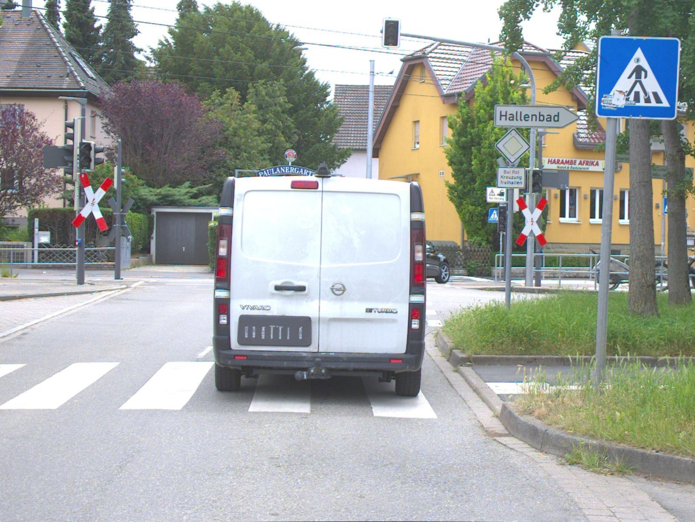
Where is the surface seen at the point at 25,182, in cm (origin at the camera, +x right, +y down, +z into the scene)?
(-1290, -313, 5979)

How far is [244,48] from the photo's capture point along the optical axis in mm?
74838

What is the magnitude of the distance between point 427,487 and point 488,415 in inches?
144

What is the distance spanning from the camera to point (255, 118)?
70319mm

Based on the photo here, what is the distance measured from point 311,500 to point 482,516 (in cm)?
95

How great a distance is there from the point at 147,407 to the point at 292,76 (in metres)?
64.2

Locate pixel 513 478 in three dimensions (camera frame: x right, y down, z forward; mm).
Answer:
(1018, 1326, 9128)

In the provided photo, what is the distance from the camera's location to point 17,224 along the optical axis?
2378 inches

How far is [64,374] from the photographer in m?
14.9

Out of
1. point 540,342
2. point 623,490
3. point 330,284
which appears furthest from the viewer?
point 540,342

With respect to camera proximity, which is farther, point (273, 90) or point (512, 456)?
point (273, 90)

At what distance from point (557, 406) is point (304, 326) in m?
2.26

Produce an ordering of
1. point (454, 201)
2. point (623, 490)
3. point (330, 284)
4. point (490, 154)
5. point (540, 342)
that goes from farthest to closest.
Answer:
point (454, 201) > point (490, 154) > point (540, 342) > point (330, 284) > point (623, 490)

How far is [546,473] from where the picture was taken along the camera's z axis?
9.45 meters

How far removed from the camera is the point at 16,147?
2323 inches

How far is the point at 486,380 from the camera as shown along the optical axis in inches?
583

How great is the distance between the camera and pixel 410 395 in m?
13.2

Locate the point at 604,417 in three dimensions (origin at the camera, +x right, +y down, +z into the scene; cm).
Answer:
(179, 108, 1030)

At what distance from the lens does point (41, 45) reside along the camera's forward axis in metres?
69.0

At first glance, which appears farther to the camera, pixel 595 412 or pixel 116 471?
pixel 595 412

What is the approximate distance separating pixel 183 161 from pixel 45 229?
1095 cm

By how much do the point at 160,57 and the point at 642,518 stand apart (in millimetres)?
73431

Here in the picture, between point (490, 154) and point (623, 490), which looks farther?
point (490, 154)
